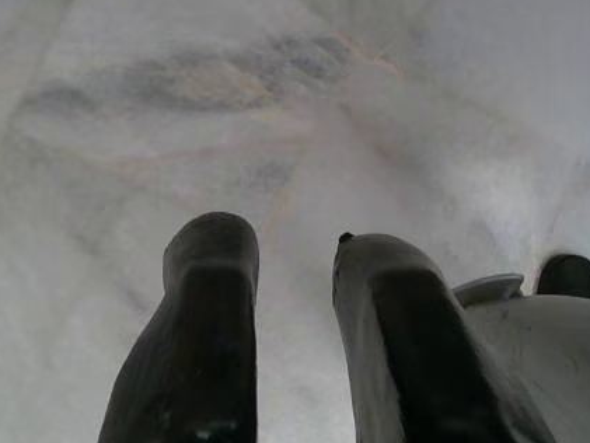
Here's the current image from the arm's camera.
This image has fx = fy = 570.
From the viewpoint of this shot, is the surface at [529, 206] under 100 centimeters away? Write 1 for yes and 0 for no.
1

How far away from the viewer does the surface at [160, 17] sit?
I'd say 64.4 centimeters.

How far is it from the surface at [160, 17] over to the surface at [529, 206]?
About 47.4 centimeters, straight-line.

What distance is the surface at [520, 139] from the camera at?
That's 66.8 centimeters.

